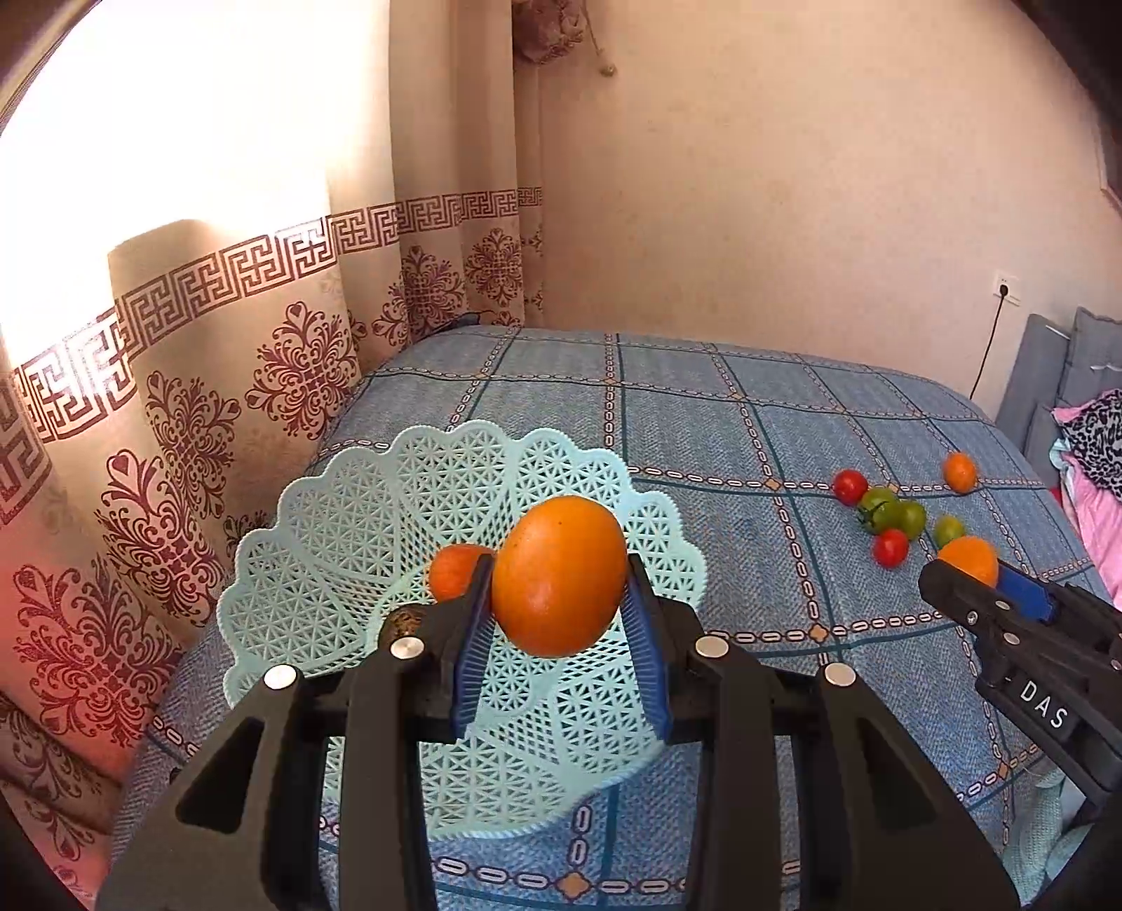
* **true width of the large orange @ <559, 577>:** 33 millimetres
* **measured depth of the large orange @ <559, 577>:** 97 millimetres
* **the blue patterned bedspread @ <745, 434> vs the pale blue lattice basket farther:** the blue patterned bedspread
* **range the blue patterned bedspread @ <745, 434> to the large orange @ <559, 577>:** 298 millimetres
